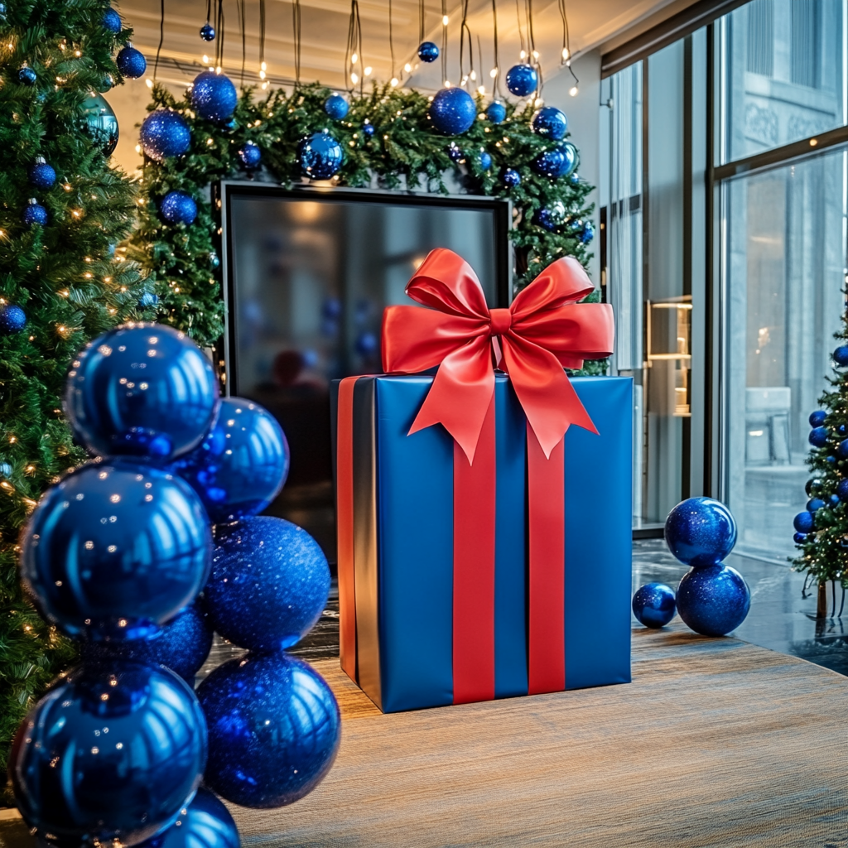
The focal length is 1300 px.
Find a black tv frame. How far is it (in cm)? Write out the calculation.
Position in the image: (347, 195)
Opposite edges: (222, 256), (509, 213)
Size in the image = √((509 − 222)² + (256 − 213)²) = 290 px
True size ≈ 95.6 cm
Depth = focal length × true size ÷ size in the image = 1300 × 95.6 ÷ 290 = 428.6 cm
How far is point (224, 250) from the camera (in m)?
4.13
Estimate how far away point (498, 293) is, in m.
4.58
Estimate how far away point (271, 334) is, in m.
4.24
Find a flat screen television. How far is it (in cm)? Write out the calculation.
Position in the image: (331, 302)
Opposite edges: (268, 510), (392, 192)
Size in the image = √((392 − 268)² + (510 − 192)²) = 341 px
True size ≈ 112.5 cm
Depth = focal length × true size ÷ size in the image = 1300 × 112.5 ÷ 341 = 428.9 cm
